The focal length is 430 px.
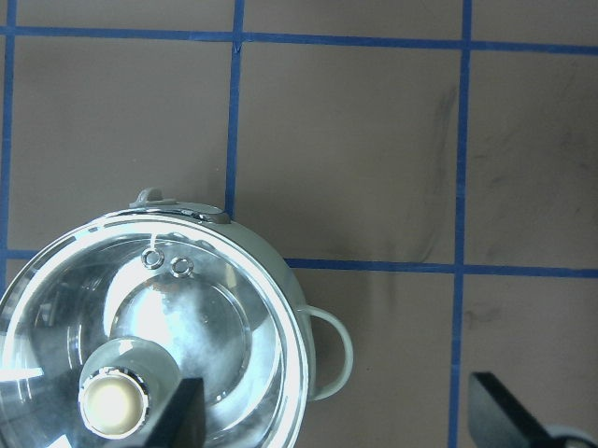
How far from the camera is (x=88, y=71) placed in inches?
18.03

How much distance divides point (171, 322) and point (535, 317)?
373 mm

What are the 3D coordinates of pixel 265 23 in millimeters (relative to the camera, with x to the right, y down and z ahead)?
(-41, -210, 459)

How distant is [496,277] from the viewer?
45.6cm

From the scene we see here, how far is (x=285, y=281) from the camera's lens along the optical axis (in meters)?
0.354

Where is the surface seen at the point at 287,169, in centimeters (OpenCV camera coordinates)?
(-1.8, -5.5, 45.7)

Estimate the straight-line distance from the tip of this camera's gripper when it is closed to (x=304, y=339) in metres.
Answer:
0.167

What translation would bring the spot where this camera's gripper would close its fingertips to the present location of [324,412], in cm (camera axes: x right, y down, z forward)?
(1.0, 14.2, 29.6)

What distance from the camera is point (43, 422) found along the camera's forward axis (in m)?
0.338

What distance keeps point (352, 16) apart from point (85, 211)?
1.152 ft

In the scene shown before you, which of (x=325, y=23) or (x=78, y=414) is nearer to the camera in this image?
(x=78, y=414)

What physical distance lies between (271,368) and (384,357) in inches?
4.94

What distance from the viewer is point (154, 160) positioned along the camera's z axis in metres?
0.457

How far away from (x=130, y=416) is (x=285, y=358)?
0.114m

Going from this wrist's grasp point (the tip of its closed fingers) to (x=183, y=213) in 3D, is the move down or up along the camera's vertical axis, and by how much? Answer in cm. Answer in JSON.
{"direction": "up", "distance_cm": 6.6}

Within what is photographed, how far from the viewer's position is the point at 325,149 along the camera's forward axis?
457 millimetres

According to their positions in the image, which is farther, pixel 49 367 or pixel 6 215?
pixel 6 215

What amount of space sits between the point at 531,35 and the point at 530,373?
14.19 inches

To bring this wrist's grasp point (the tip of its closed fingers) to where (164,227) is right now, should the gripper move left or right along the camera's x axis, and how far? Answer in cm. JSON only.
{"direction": "left", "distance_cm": 11.6}

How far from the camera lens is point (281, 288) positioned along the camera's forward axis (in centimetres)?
32.2

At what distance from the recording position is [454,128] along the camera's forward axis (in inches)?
18.01

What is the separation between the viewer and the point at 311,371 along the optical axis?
33.7cm

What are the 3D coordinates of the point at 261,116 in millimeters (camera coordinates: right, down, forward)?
(-46, -111, 458)

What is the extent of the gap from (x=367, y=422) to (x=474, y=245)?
21.9 centimetres

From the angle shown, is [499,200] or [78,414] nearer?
[78,414]
